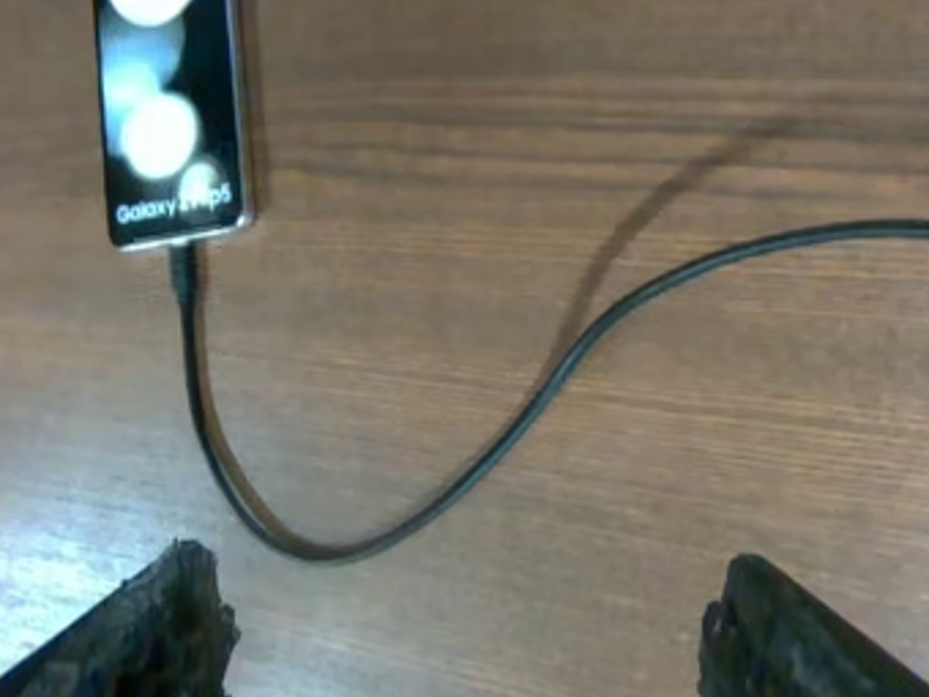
- Would moving the gripper 58 cm in its pointing direction leave it still before the phone seen at 170,39? Yes or no?
- no
- how far is the phone seen at 170,39 off the gripper centerline, left or right (centimetres)?
- 12.7 cm left
